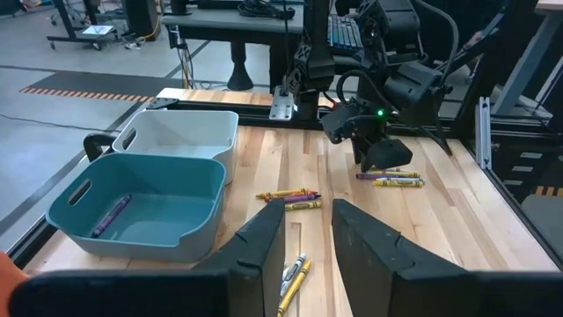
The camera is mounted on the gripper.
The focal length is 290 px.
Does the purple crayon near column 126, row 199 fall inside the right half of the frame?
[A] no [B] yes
[A] no
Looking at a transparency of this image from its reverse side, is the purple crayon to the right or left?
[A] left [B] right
[B] right
